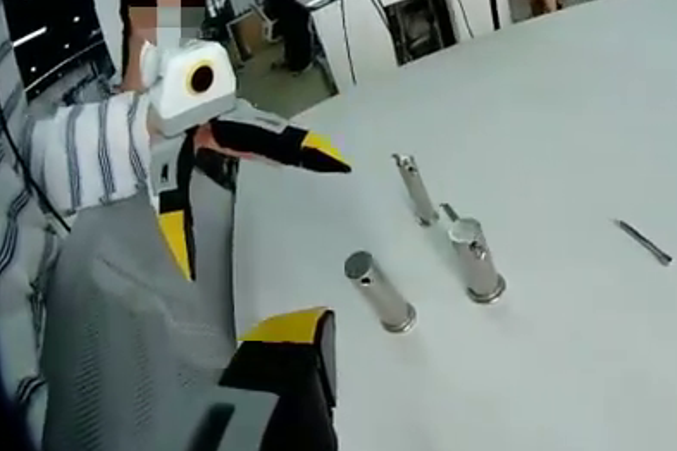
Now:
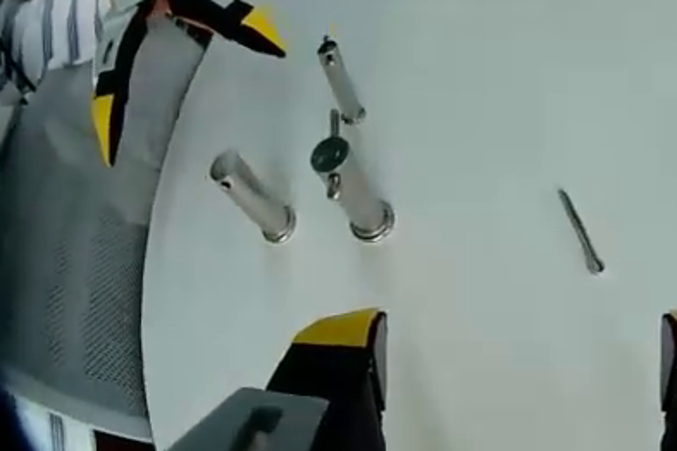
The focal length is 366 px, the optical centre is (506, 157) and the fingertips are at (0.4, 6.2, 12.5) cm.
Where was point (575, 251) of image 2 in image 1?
[647, 256]
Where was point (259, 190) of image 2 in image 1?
[387, 283]
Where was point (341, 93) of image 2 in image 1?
[418, 198]
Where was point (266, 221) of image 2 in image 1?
[392, 312]
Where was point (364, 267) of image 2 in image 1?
[493, 324]
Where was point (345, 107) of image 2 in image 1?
[424, 210]
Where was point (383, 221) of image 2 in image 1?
[498, 284]
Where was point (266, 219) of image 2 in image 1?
[392, 311]
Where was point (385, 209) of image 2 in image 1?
[498, 276]
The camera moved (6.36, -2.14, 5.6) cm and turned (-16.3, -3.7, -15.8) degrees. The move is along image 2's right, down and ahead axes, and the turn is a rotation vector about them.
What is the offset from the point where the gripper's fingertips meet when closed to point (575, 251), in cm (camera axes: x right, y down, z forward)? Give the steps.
Same point in image 1: (647, 256)
Lens distortion: too large to triangulate
Depth by eye ≈ 18.6 cm
Right of the camera ≈ 3.7 cm
Down from the camera ≈ 5.0 cm
Offset = (right, down, depth) − fingertips = (3.7, 5.0, 18.6) − (0.4, 6.2, 12.5) = (3.3, -1.2, 6.1) cm
If I closed now, would that point be between the fingertips? no
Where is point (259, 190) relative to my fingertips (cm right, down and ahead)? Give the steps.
Same point in image 1: (387, 283)
Lens distortion: too large to triangulate
Depth by eye ≈ 16.3 cm
Right of the camera ≈ -13.2 cm
Down from the camera ≈ 1.8 cm
Offset = (right, down, depth) − fingertips = (-13.2, 1.8, 16.3) − (0.4, 6.2, 12.5) = (-13.6, -4.4, 3.8) cm
If I closed now, would that point be between the fingertips? no
